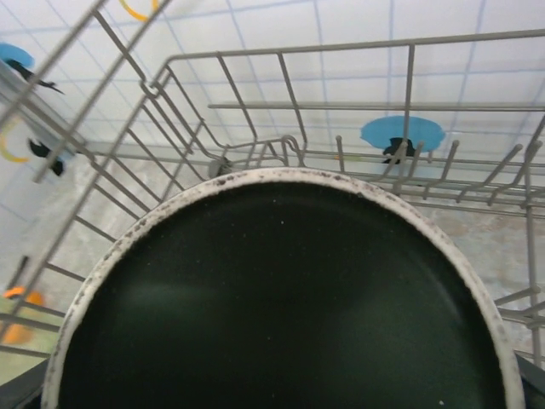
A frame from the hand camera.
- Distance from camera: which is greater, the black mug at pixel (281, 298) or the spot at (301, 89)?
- The spot at (301, 89)
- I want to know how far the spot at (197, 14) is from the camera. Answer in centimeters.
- 32.1 centimeters
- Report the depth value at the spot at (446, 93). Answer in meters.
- 0.312 meters
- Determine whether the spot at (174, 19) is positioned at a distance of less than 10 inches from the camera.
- No
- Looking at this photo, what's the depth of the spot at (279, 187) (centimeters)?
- 6.2 centimeters
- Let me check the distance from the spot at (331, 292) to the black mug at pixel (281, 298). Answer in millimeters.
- 9 millimeters
